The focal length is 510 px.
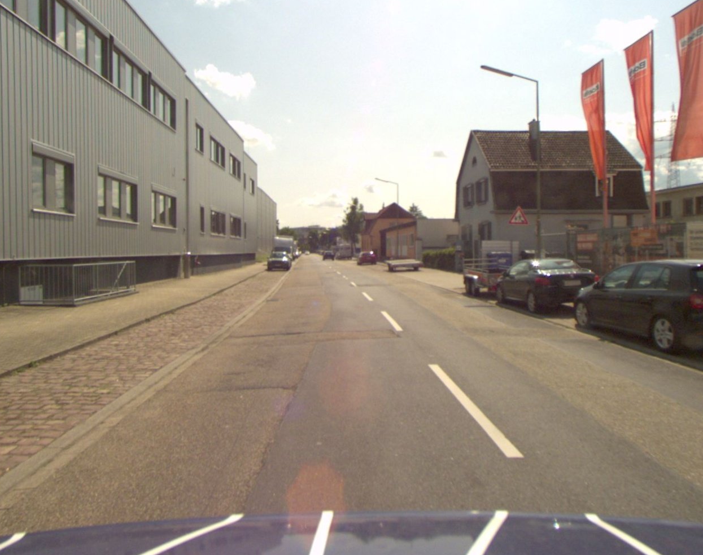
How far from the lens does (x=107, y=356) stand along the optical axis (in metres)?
8.43

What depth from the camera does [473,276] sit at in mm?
18496

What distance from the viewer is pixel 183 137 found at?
25620 millimetres

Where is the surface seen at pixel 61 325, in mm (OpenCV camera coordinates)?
(-6160, 1012, 10660)

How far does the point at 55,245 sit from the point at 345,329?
940 centimetres

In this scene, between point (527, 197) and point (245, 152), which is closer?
point (527, 197)

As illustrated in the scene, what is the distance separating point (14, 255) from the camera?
12.6m

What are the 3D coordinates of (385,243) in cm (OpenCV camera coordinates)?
(408, -430, 6426)

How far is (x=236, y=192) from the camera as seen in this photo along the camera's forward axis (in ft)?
132

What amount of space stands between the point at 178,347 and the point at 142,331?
200cm

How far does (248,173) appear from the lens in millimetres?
49416

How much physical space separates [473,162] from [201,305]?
2862 cm

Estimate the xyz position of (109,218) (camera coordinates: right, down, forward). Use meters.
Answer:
(-8.68, -2.11, 17.91)

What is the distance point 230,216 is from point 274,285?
49.6 feet

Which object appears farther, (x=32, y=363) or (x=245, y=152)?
(x=245, y=152)

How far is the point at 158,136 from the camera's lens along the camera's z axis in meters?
22.3

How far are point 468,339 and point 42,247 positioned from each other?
1154 cm

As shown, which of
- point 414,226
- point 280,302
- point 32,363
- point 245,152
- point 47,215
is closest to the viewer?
point 32,363

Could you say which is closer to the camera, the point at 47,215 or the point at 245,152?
the point at 47,215

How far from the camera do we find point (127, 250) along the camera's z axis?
19.0m

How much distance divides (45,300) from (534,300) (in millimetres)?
13278

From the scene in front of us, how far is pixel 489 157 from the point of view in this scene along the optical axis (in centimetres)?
3545

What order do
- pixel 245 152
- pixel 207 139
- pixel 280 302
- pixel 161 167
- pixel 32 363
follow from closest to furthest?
pixel 32 363, pixel 280 302, pixel 161 167, pixel 207 139, pixel 245 152
